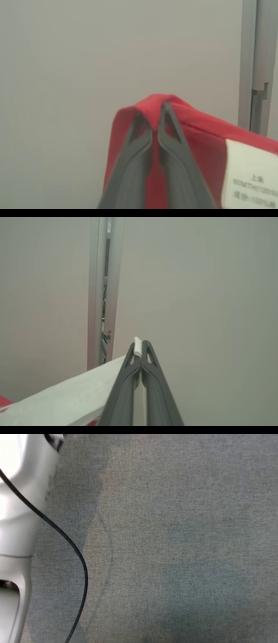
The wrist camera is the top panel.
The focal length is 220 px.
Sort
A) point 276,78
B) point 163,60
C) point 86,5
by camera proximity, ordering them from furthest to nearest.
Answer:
point 276,78 → point 163,60 → point 86,5

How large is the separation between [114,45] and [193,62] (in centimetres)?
12.7

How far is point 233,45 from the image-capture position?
1.160 ft

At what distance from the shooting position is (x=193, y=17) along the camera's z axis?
0.331 m

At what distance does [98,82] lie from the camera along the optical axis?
1.127 ft

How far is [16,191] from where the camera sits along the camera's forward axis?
380 mm

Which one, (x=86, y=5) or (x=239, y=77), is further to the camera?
(x=239, y=77)

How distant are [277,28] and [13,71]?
0.424 m

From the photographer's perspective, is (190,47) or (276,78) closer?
(190,47)

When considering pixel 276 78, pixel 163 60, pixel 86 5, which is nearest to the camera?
pixel 86 5

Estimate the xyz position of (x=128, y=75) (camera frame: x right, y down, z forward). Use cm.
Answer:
(-1.6, -4.4, 34.7)

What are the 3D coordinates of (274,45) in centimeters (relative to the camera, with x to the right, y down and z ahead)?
(23.9, -10.3, 36.8)

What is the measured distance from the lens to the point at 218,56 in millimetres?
356

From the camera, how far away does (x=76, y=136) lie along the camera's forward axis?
366 millimetres

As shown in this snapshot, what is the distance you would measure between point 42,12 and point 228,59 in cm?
28.8

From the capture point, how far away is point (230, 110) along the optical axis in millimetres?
392

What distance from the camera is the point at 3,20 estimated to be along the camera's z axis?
0.984ft

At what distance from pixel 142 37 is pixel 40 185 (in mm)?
290

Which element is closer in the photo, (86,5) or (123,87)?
(86,5)

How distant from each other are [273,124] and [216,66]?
18.4 centimetres

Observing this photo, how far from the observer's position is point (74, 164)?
14.99 inches

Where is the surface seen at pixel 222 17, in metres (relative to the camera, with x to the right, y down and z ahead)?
(0.132, -0.137, 0.336)

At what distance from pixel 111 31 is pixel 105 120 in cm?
13.6
